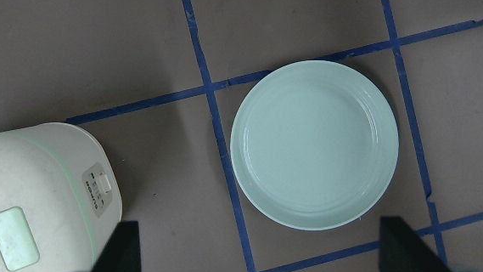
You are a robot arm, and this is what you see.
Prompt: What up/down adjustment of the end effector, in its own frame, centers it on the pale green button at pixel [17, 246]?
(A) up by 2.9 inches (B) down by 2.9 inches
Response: (B)

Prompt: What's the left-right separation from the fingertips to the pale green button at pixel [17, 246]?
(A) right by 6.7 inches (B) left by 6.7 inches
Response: (B)

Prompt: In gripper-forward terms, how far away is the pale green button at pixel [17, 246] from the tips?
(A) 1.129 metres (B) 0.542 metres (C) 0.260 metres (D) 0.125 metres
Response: (D)

